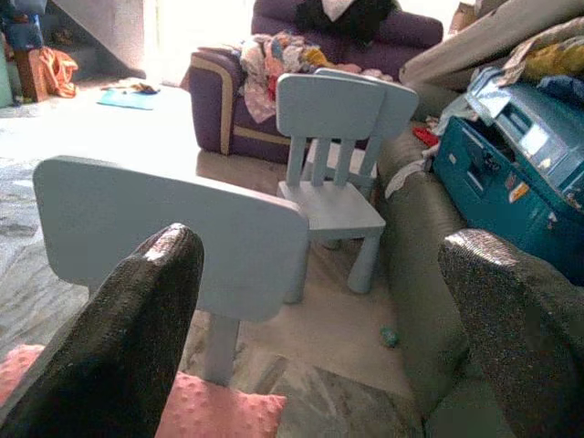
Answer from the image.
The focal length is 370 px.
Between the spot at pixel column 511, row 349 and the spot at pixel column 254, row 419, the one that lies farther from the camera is the spot at pixel column 254, row 419.
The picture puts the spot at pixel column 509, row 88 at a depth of 873 mm.
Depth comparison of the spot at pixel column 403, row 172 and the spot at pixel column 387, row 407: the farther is the spot at pixel column 403, row 172.
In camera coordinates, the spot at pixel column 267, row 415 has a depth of 516 mm.
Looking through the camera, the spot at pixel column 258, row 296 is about 505 mm away.
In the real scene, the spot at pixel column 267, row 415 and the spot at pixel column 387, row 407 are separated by 552 mm, point to point.
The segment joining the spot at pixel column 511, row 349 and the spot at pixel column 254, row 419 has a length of 506 mm.
